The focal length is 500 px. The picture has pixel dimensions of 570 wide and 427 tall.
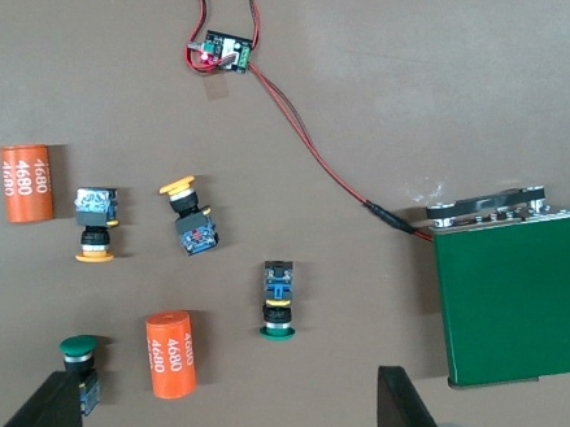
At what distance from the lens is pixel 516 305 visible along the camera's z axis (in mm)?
483

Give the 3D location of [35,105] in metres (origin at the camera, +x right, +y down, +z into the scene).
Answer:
(-0.271, -0.117, 0.528)

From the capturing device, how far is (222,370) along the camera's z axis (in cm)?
56.7

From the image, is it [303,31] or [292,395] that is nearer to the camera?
[303,31]

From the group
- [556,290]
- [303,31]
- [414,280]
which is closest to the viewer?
[556,290]

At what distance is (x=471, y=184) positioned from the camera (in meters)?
0.54

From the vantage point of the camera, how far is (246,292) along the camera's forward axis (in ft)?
1.82

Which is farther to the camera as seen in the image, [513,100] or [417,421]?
[513,100]

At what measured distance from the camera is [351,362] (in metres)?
0.56

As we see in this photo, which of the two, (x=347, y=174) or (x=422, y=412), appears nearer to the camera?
(x=422, y=412)

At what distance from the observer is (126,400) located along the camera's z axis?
572 millimetres

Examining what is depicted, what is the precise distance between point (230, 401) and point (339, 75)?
37.7 cm

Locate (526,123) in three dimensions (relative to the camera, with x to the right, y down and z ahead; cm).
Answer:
(25.1, -9.3, 52.8)

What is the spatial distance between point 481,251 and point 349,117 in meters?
0.18

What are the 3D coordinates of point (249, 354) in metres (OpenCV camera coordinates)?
(-0.039, 0.156, 0.564)

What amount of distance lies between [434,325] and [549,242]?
0.494 feet

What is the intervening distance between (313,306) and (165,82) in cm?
29.0

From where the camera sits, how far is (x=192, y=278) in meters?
0.55

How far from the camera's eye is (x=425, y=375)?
0.56 m

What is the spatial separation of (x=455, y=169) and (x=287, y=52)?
0.21m

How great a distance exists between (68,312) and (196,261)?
0.16 metres

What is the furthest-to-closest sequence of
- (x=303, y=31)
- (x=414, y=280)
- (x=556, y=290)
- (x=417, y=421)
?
(x=414, y=280) > (x=303, y=31) > (x=556, y=290) > (x=417, y=421)

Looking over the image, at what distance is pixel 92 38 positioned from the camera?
1.699ft
